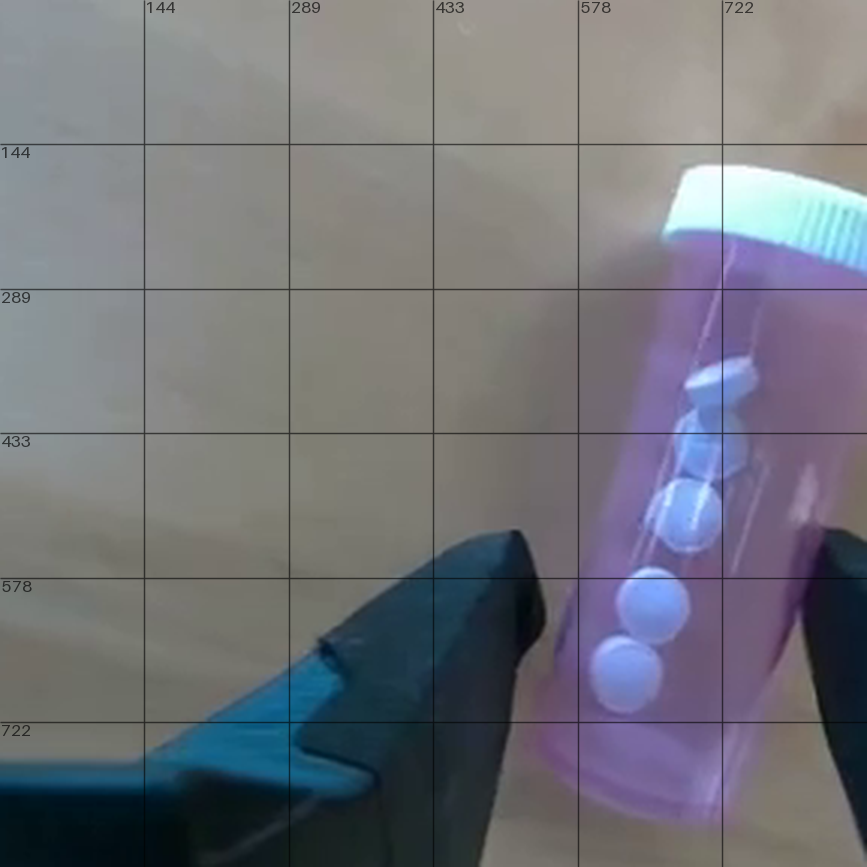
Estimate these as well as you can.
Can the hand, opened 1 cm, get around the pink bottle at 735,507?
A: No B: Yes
A: No
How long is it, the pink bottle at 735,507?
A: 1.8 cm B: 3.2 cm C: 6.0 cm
C: 6.0 cm
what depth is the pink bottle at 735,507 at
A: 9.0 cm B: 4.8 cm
A: 9.0 cm
